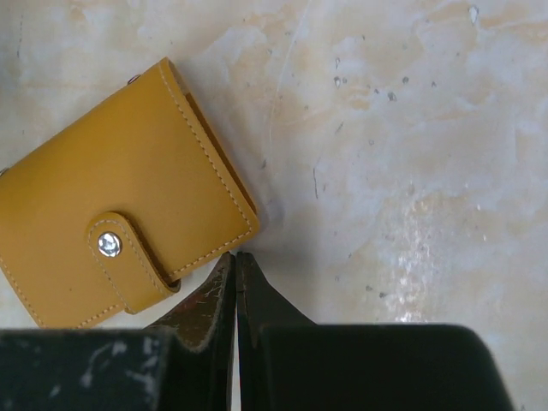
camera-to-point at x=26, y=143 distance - 16.0 cm
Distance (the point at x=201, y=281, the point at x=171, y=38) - 10.2 cm
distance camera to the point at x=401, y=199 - 14.4 cm
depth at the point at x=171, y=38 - 15.0 cm
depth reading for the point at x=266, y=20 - 14.6 cm
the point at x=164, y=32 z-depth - 15.1 cm
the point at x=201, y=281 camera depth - 15.6 cm
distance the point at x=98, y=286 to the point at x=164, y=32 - 10.6 cm
